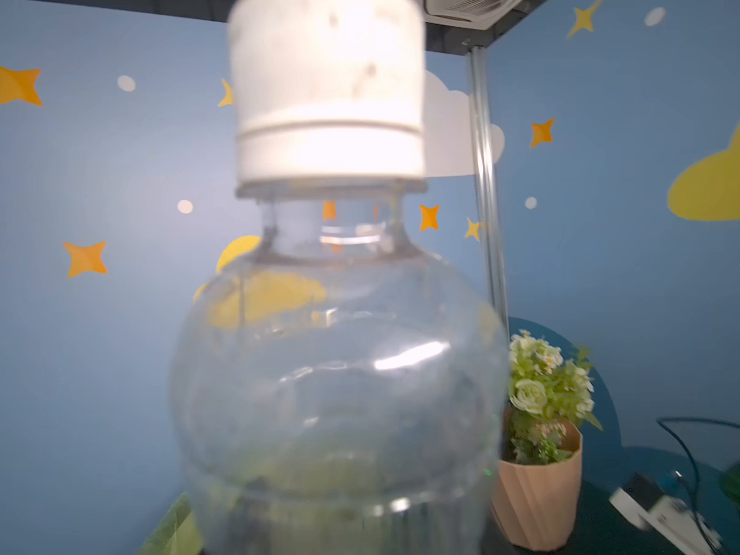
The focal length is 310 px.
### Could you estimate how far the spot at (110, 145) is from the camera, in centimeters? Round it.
45 cm

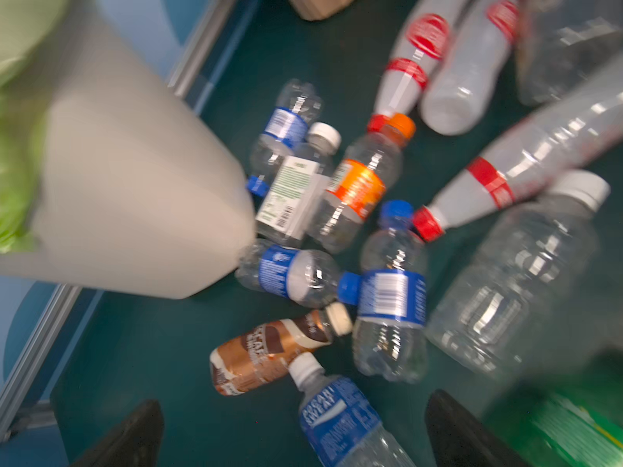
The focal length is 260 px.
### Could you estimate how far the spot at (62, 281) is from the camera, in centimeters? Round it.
26 cm

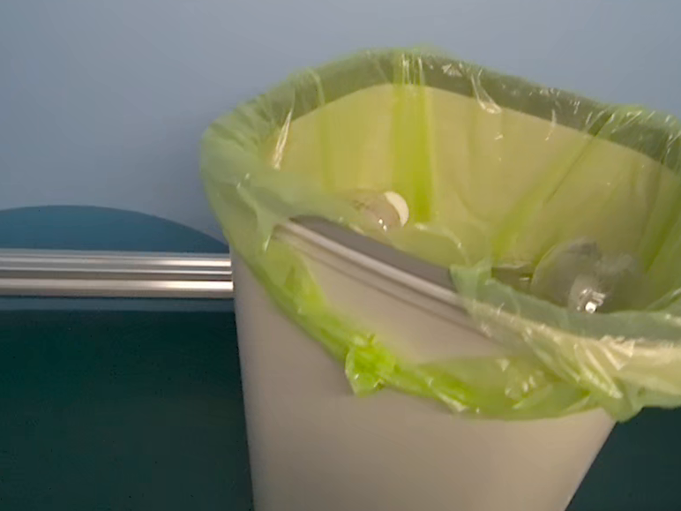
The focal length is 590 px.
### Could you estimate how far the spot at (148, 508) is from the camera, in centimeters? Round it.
47 cm

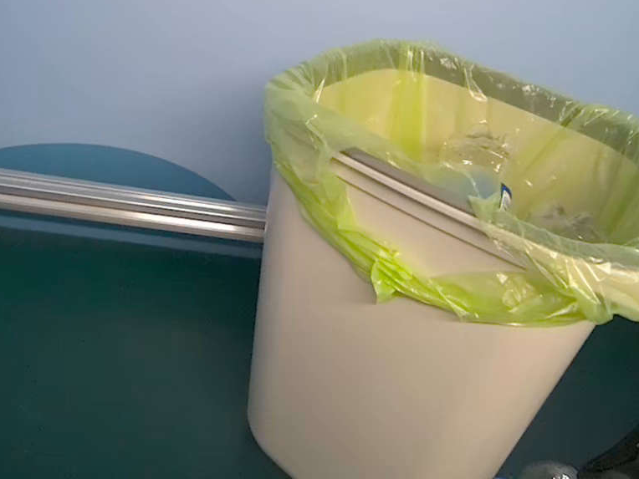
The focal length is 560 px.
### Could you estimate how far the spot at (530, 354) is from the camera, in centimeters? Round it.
32 cm

